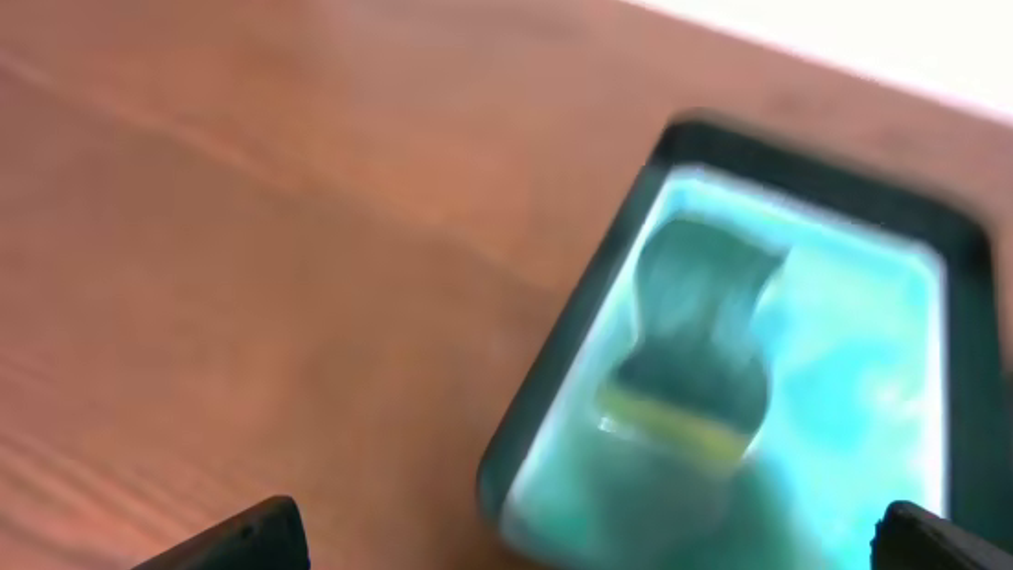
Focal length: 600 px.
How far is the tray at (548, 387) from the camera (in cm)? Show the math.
Real size ≈ 20.1 cm
Edge pixels: (564, 309), (997, 491)
Size in pixels = √((997 − 564)² + (491 − 309)²) = 470 px
Distance from the camera = focal length × real size / size in pixels = 600 × 20.1 / 470 = 25.7 cm
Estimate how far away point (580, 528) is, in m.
0.226
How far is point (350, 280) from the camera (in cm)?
29.1
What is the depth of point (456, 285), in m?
0.298
